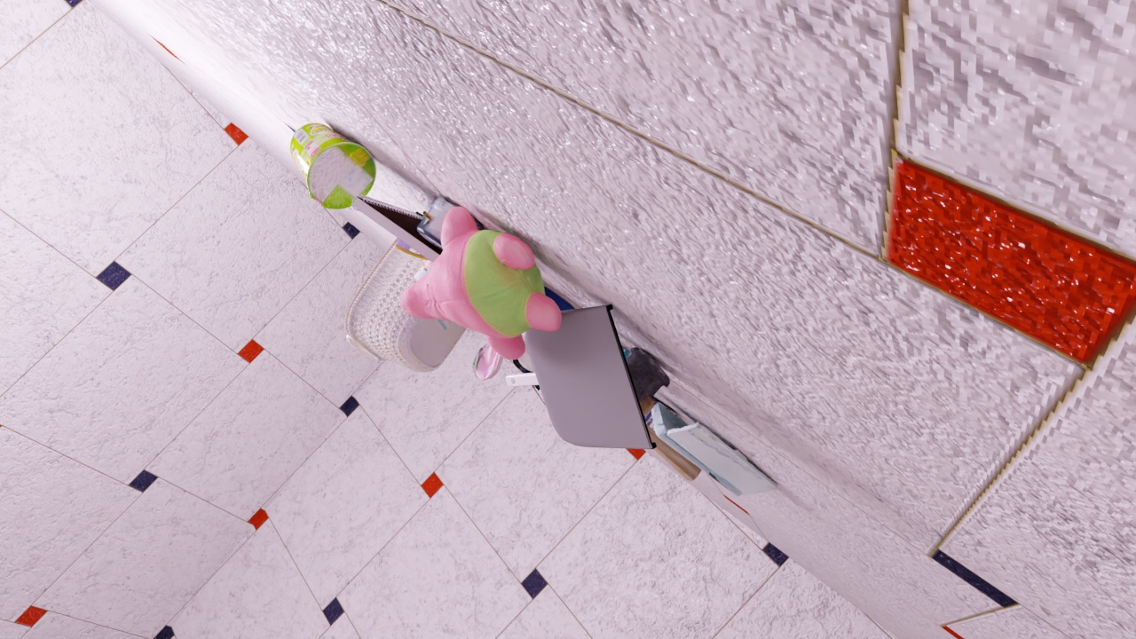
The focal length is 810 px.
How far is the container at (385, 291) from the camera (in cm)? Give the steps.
Endpoints: (362, 284), (455, 346)
Real size ~ 19.4 cm
Apparent size = sqrt((455 - 362)**2 + (346 - 284)**2) = 112 px
Depth = focal length * real size / apparent size = 810 * 19.4 / 112 = 140.3 cm
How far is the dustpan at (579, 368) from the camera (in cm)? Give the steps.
Endpoints: (564, 310), (605, 448)
Real size ~ 17.1 cm
Apparent size = sqrt((605 - 564)**2 + (448 - 310)**2) = 144 px
Depth = focal length * real size / apparent size = 810 * 17.1 / 144 = 96.2 cm
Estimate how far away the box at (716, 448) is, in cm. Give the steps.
Endpoints: (652, 409), (763, 493)
Real size ~ 21.3 cm
Apparent size = sqrt((763 - 652)**2 + (493 - 409)**2) = 139 px
Depth = focal length * real size / apparent size = 810 * 21.3 / 139 = 124.1 cm
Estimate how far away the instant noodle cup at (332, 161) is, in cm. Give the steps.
Endpoints: (326, 125), (326, 208)
Real size ~ 11.6 cm
Apparent size = 208 - 125 = 83 px
Depth = focal length * real size / apparent size = 810 * 11.6 / 83 = 113.2 cm
